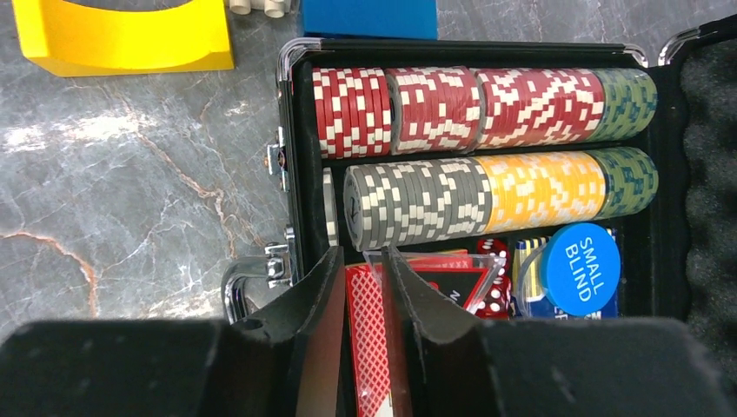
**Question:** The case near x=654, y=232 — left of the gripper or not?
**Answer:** nope

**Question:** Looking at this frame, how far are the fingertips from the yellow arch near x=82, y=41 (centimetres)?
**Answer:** I'd put it at 14.5 cm.

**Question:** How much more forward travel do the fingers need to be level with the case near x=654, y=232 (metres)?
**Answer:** Something like 0.041 m.

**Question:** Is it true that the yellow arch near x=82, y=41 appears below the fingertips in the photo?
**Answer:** Nope.

